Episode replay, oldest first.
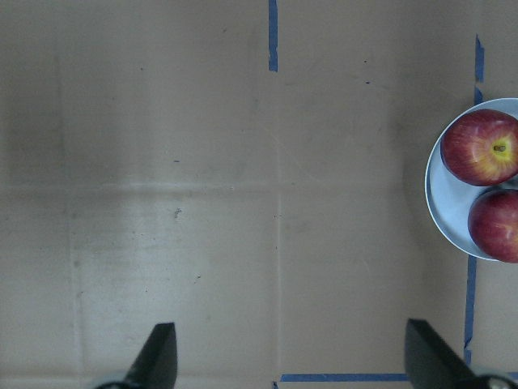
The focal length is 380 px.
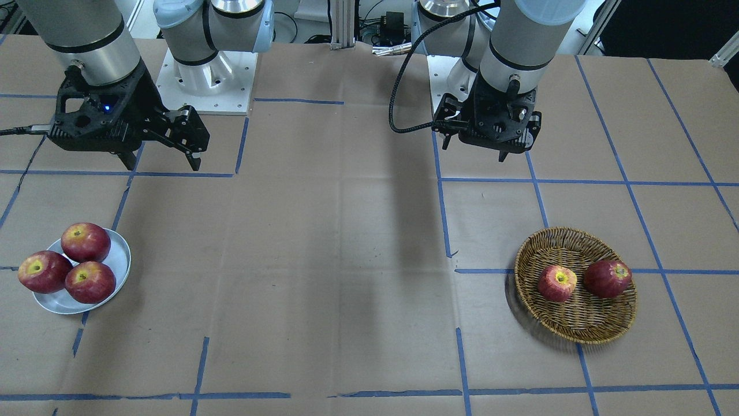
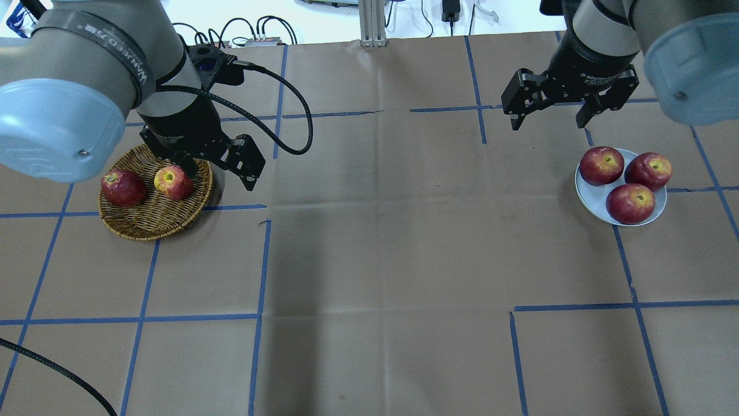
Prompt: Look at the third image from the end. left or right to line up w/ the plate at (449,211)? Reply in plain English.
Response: The plate at (449,211) lies to the gripper's right.

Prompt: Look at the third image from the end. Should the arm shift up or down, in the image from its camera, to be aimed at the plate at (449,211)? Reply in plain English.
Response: In the wrist camera frame, the gripper points at the plate at (449,211) by going up.

